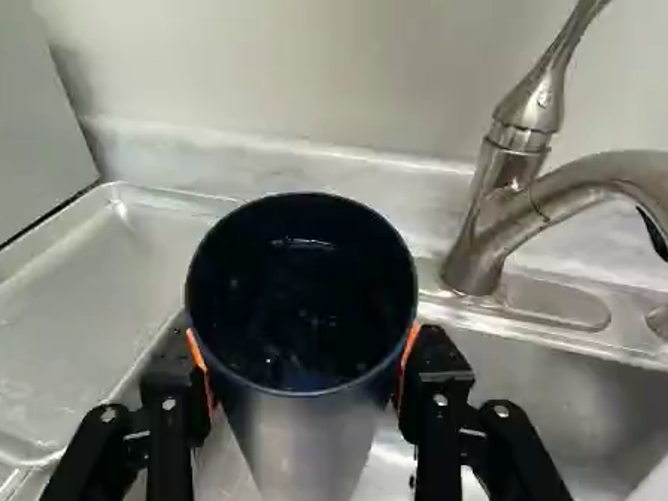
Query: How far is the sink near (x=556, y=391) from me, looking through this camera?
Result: 0.366 m
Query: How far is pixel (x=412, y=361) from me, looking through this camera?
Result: 0.134 m
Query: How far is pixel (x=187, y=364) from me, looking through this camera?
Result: 0.125 m
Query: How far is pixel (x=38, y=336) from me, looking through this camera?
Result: 0.304 m
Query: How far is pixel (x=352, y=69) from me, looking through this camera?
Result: 0.377 m
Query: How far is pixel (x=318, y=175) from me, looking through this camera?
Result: 0.433 m
